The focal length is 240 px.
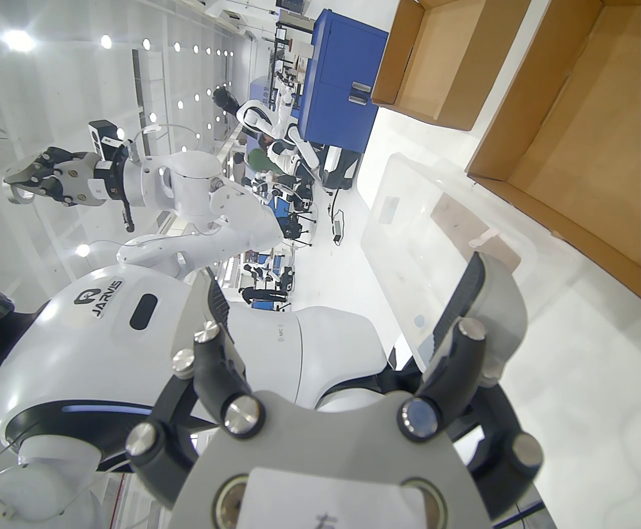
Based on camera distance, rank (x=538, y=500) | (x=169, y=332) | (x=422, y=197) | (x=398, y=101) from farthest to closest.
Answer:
(x=398, y=101) > (x=422, y=197) > (x=169, y=332) > (x=538, y=500)

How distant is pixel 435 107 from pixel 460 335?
50.8 cm

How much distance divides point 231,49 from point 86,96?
4.13m

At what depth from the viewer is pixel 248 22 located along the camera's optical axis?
17.167 ft

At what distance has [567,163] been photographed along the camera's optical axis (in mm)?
241

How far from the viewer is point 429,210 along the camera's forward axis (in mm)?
451

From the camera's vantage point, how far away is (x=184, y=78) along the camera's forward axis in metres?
4.86

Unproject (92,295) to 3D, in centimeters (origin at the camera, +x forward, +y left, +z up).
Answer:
(31.9, 35.2, -6.3)

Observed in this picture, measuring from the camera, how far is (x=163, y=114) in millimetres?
4514

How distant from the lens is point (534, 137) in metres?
0.27

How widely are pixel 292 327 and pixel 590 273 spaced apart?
17.53 inches

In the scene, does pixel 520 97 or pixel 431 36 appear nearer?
pixel 520 97

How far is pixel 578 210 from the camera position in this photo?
23.0cm

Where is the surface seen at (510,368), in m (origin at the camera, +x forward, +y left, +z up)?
(0.285, -0.214, -0.140)

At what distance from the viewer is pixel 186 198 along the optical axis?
0.35 metres

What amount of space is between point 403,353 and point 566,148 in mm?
1009

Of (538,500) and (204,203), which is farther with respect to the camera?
(204,203)
